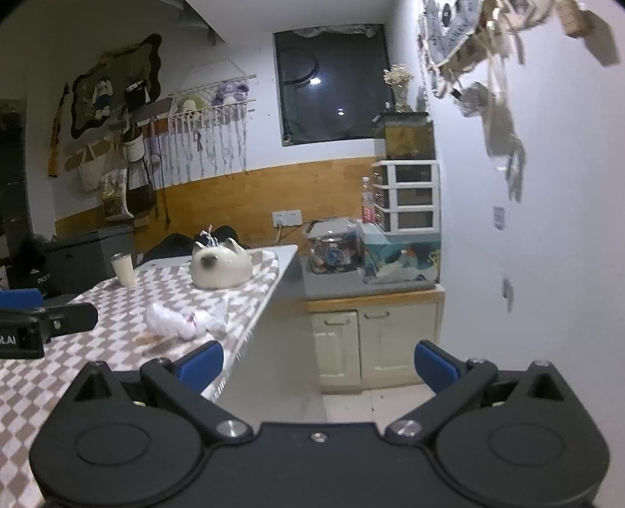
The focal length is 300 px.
What's the camera's distance to the point at 473,299?
(A) 1.231m
(B) 0.838m
(B)
How far back from the lens is the point at 271,167?
(A) 1.657m
(B) 0.470m
(C) 3.112m
(D) 0.882m
(A)
Depth to the point at 450,393, please.
(A) 0.121m
(B) 0.066m
(C) 0.036m
(B)
Give me the range from the camera to the point at 559,382.
(A) 0.095m
(B) 0.059m
(B)
Compare the depth of the point at 537,163 and the point at 85,248; which is closer to the camera?
(A) the point at 537,163
(B) the point at 85,248
(A)
Give me the depth of the point at 133,64.
(A) 5.193m
(B) 1.514m
(C) 2.283m
(D) 3.443m
(B)
